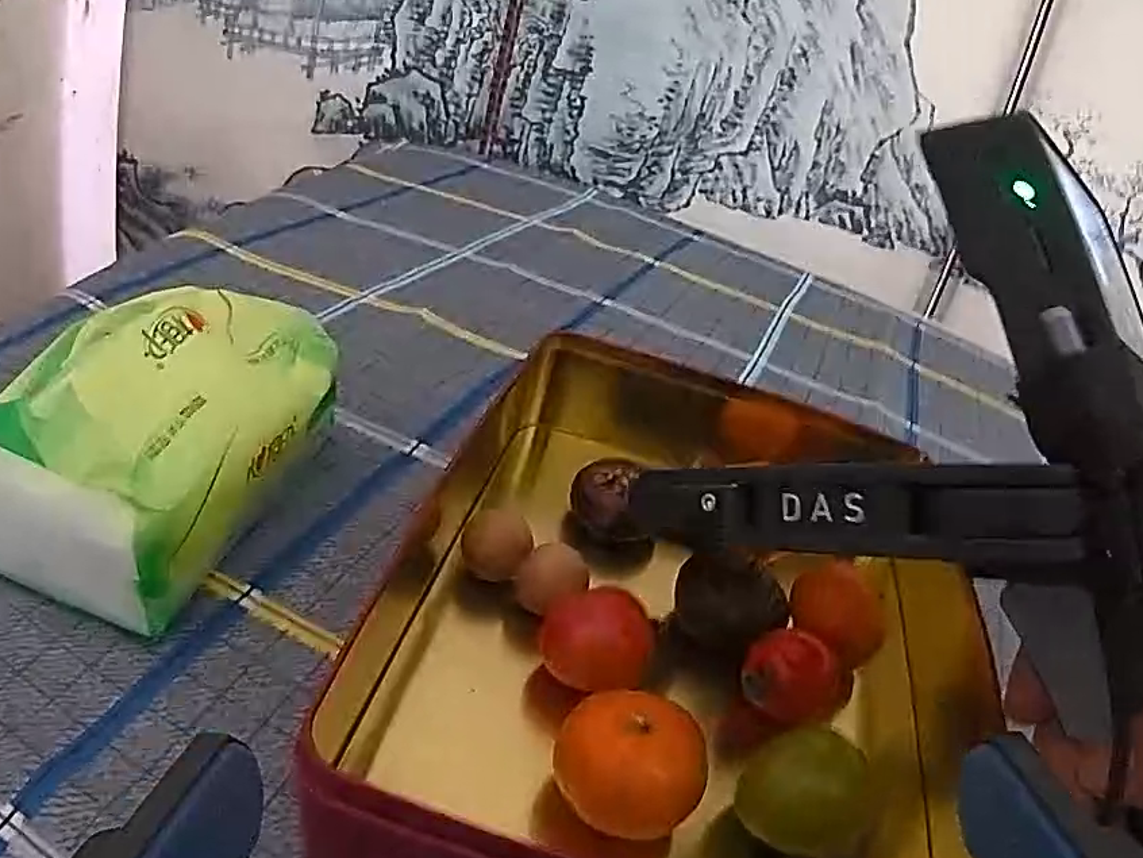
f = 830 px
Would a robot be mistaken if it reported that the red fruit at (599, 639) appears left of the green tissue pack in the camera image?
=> Yes.
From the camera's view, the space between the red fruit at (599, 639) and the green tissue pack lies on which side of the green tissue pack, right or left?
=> Right.
